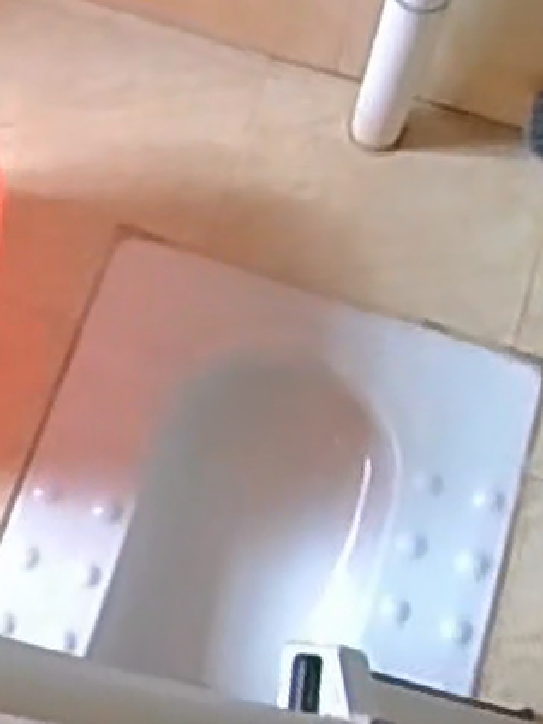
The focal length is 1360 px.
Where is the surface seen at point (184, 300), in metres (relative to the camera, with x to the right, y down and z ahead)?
(-0.081, -0.057, 1.258)

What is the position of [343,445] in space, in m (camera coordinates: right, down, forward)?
(0.063, 0.073, 1.232)

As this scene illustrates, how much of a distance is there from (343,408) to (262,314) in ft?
0.37

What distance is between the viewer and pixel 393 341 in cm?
125.9

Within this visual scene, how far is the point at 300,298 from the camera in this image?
49.88 inches

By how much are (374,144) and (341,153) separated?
0.104 feet

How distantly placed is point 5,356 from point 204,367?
0.595ft

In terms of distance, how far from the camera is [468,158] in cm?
128.6

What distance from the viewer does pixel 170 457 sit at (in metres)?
1.23

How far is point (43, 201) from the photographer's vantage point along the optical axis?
1261 millimetres

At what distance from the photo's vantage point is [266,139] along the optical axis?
128.2 centimetres

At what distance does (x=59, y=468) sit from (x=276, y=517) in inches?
7.72

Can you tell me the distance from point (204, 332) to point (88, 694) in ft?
2.10

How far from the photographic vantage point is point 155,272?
1.26m

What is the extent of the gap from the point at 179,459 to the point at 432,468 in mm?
223

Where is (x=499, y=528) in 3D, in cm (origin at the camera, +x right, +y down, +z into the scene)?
(19.5, 14.1, 122.3)

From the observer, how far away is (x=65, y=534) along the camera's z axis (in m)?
1.20

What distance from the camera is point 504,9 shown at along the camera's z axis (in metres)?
1.14
